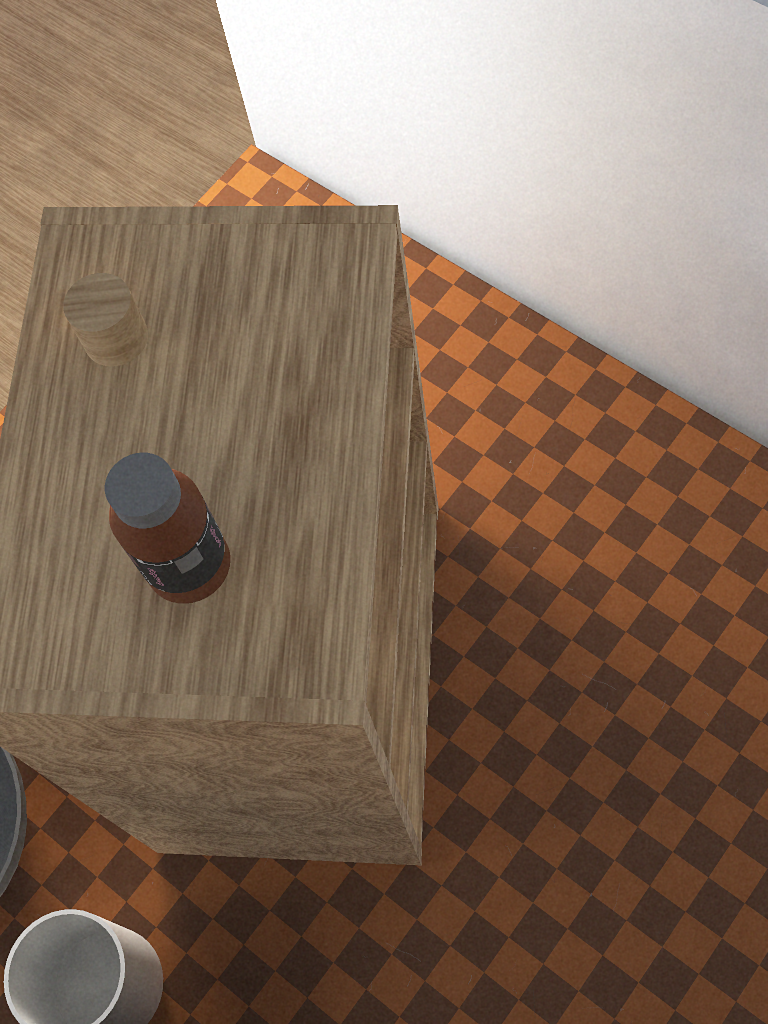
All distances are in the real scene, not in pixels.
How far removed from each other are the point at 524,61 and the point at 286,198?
36.9 cm

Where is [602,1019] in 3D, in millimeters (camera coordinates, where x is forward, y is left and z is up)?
(932, -152, -353)

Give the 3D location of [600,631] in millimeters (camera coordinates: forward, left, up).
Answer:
(1044, -168, -93)

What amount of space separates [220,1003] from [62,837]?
0.573 feet

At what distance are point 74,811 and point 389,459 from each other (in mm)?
413

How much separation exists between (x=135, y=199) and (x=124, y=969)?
1.476 meters

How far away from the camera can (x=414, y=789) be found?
0.996m

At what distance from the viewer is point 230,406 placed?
2.253 ft

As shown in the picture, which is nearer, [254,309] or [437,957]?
[254,309]

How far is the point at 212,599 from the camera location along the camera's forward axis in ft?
2.117

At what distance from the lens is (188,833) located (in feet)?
3.008

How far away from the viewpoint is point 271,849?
959 millimetres

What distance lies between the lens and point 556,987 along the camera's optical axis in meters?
0.943

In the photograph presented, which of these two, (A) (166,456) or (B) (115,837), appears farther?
(B) (115,837)

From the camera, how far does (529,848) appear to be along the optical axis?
983 mm

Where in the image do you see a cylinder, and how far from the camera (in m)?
(106,319), 0.673 m

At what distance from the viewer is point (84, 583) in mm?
655

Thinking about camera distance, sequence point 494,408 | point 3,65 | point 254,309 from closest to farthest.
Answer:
point 254,309
point 494,408
point 3,65
